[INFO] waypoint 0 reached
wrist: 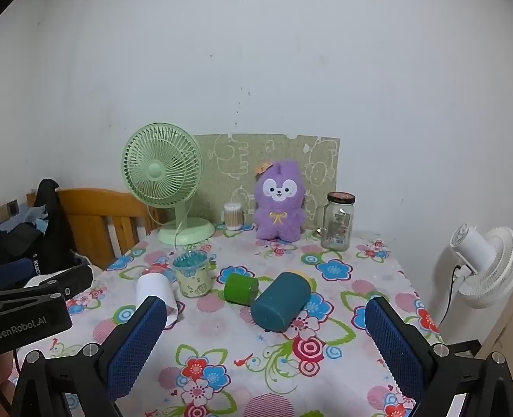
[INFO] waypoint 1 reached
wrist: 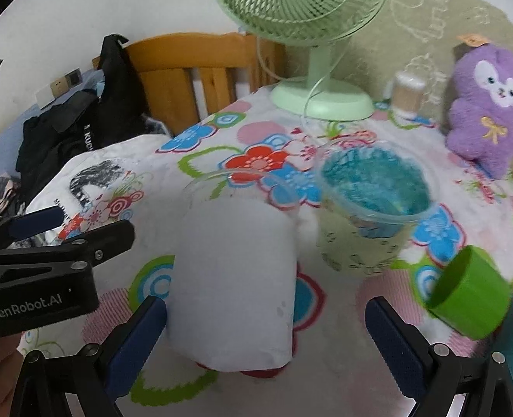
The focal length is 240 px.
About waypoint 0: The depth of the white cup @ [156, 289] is 13.4in.
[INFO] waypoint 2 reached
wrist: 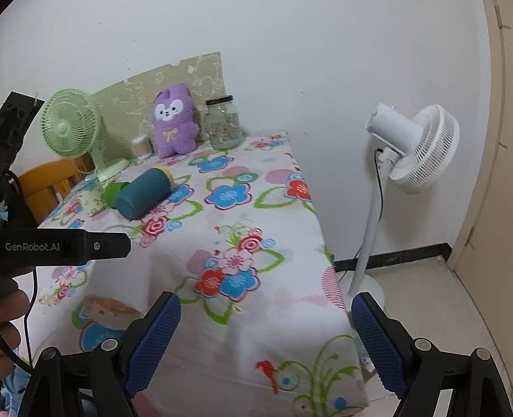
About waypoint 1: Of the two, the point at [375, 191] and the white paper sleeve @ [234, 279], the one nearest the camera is the white paper sleeve @ [234, 279].
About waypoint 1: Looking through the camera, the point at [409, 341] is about 2.5in away.
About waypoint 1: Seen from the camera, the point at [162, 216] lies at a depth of 8.1in.
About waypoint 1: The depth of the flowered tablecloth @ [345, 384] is 4.1in.
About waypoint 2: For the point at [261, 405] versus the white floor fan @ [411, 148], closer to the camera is the point at [261, 405].
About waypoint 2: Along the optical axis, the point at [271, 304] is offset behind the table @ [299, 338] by 1.3in.
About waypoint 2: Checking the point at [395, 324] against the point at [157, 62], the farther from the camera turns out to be the point at [157, 62].
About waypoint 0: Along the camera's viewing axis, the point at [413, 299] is 14.8in out.
